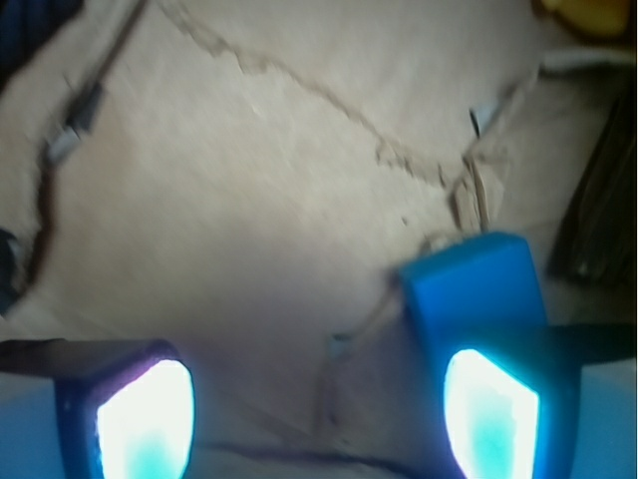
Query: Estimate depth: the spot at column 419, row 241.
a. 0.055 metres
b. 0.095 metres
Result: b. 0.095 metres
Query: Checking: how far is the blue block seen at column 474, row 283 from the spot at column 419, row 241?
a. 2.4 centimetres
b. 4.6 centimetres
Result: a. 2.4 centimetres
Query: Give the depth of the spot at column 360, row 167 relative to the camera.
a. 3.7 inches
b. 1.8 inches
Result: a. 3.7 inches
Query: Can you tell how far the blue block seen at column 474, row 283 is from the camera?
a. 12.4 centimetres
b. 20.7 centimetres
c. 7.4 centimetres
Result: c. 7.4 centimetres
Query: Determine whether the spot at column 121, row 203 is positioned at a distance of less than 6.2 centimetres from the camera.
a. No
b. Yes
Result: a. No
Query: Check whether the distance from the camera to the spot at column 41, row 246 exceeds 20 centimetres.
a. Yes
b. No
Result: b. No
